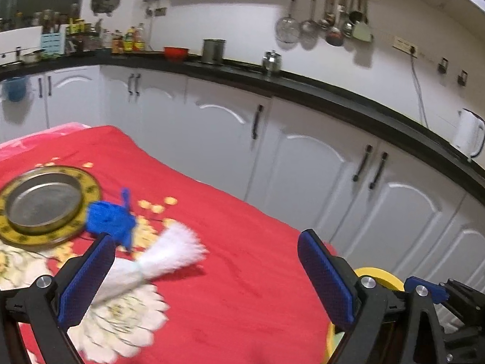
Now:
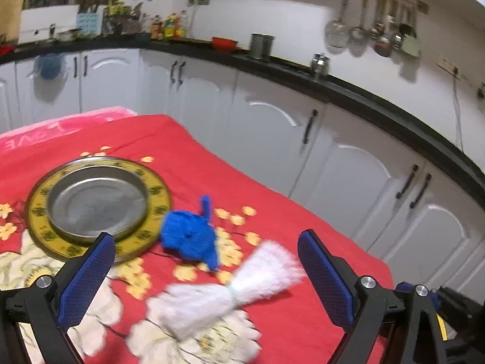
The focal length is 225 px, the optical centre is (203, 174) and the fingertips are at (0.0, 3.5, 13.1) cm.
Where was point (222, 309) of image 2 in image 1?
[129, 281]
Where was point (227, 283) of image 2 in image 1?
[136, 259]
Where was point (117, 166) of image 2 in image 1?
[61, 172]
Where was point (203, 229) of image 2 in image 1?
[119, 215]
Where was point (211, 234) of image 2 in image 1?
[128, 220]
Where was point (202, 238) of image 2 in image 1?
[118, 223]
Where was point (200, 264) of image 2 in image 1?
[120, 245]
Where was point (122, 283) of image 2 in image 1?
[55, 261]
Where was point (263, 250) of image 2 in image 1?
[169, 231]
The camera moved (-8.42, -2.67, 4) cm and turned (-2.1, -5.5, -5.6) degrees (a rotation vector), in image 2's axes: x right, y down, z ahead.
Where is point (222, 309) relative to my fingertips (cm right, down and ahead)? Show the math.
Match in image 1: (129, 281)
Lens distortion: too large to triangulate
Depth by eye ≈ 17.5 cm
Right of the camera ≈ 1.7 cm
Down from the camera ≈ 12.1 cm
Offset = (right, down, depth) − fingertips = (1.7, 12.1, 17.5) − (0.0, 3.5, 13.1) = (1.7, 8.6, 4.4) cm
Is that point where the fingertips would close? no
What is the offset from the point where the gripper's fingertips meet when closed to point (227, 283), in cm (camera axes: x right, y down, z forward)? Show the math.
Match in image 1: (136, 259)
Lens distortion: too large to triangulate
Depth by eye ≈ 20.3 cm
Right of the camera ≈ 2.4 cm
Down from the camera ≈ 10.7 cm
Offset = (right, down, depth) − fingertips = (2.4, 10.7, 20.3) − (0.0, 3.5, 13.1) = (2.4, 7.2, 7.2) cm
Is that point where the fingertips would close? no
